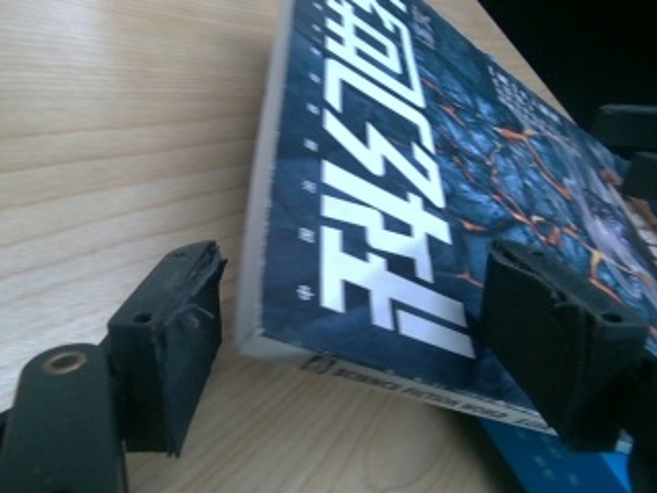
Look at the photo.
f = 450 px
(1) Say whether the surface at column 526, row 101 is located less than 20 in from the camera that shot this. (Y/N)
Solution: Y
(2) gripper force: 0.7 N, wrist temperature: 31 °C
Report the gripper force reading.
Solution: 0.7 N
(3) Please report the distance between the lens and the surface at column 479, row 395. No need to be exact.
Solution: ~3 in
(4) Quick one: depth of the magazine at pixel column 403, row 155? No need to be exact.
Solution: ~5 in
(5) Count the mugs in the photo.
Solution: There are none.
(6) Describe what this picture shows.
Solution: A dark blue magazine with large white Chinese characters and the words "Science Fiction World" on its edge lies on a light wooden surface between black gripper jaws, with something bright blue at the lower right.
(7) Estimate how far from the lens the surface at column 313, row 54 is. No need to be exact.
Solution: ~5 in
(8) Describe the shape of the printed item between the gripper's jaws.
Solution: It is a flat rectangular block with straight edges.
